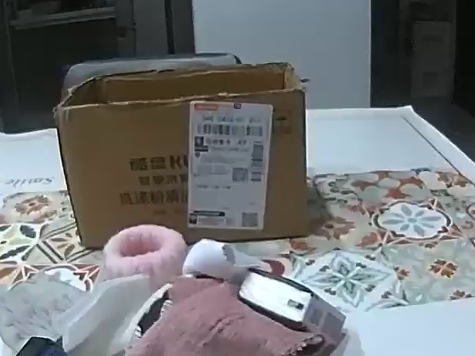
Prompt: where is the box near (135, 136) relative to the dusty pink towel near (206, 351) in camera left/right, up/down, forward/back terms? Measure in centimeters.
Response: left: 8.5, then up: 14.6, then forward: 15.1

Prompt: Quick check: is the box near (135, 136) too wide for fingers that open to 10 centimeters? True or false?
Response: True.

